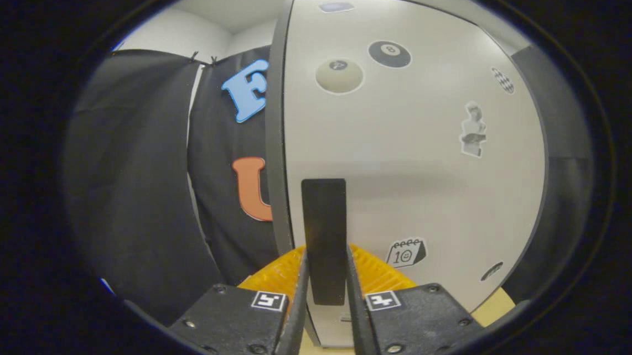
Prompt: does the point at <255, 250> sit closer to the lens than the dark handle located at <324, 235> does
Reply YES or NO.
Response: NO

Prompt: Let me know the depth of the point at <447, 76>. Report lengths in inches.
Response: 4 inches

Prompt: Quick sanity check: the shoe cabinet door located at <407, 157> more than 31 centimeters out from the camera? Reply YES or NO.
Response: NO

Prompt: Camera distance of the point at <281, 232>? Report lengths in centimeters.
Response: 15 centimeters

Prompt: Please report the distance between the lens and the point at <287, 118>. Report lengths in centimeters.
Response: 14 centimeters

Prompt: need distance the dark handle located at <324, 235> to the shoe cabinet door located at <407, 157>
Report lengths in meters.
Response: 0.10 meters

